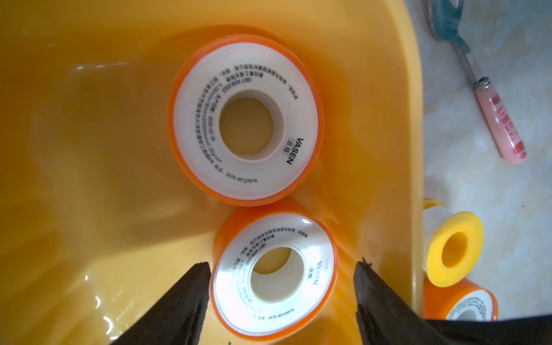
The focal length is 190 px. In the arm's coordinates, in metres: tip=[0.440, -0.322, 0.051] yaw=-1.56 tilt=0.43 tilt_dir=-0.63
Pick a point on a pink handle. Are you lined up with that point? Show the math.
Pink handle: at (487, 101)
Spot straight below the gripper: (267, 250)
Gap right in the picture ~ 0.176 m
Gap up in the picture ~ 0.090 m
Picture right, in the arm's axes = (cos(yaw), sin(yaw)) = (cos(-1.56), sin(-1.56)) = (0.011, -1.000)
Picture up, in the arm's axes = (-sin(yaw), cos(yaw)) = (1.000, 0.011)
Move = gap right * picture right + gap up * picture up = 0.176 * (0.011, -1.000) + 0.090 * (1.000, 0.011) = (0.092, -0.175) m
New position = tip + move = (0.440, -0.322) + (0.092, -0.175) = (0.532, -0.497) m
Length of the move = sqrt(0.092**2 + (-0.175)**2) = 0.198 m
Lined up (within 0.02 m)? 0.198 >= 0.02, so no
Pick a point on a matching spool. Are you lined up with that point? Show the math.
Matching spool: at (453, 233)
Spot straight below the gripper: (267, 250)
Gap right in the picture ~ 0.139 m
Gap up in the picture ~ -0.002 m
Picture right, in the arm's axes = (cos(yaw), sin(yaw)) = (cos(-1.56), sin(-1.56)) = (0.011, -1.000)
Picture up, in the arm's axes = (-sin(yaw), cos(yaw)) = (1.000, 0.011)
Move = gap right * picture right + gap up * picture up = 0.139 * (0.011, -1.000) + (-0.002) * (1.000, 0.011) = (0.000, -0.139) m
New position = tip + move = (0.440, -0.322) + (0.000, -0.139) = (0.440, -0.461) m
Length of the move = sqrt(0.000**2 + (-0.139)**2) = 0.139 m
Lined up (within 0.02 m)? 0.139 >= 0.02, so no
